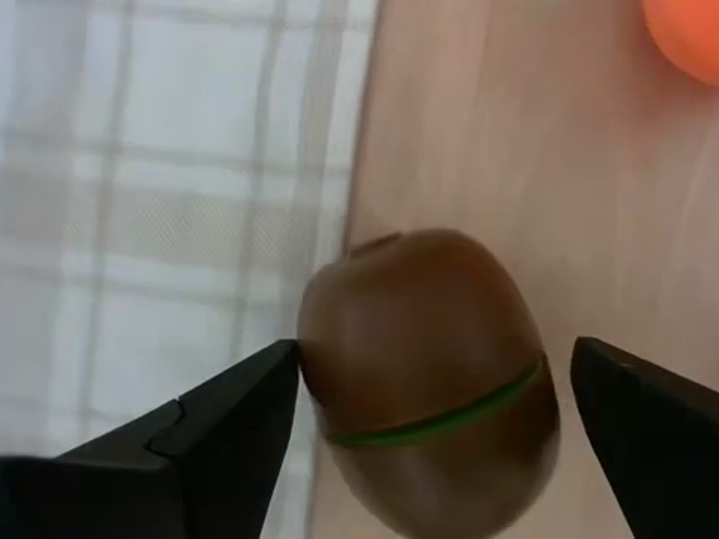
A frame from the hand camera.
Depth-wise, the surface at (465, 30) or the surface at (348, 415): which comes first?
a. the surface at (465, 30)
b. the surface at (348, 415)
b
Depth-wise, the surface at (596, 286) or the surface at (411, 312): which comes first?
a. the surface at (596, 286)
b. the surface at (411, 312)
b
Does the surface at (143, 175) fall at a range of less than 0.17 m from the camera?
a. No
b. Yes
b
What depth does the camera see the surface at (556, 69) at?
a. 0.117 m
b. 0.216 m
a
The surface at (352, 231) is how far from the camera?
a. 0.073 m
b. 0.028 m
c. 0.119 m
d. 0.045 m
c
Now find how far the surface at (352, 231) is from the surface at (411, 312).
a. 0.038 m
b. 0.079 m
a
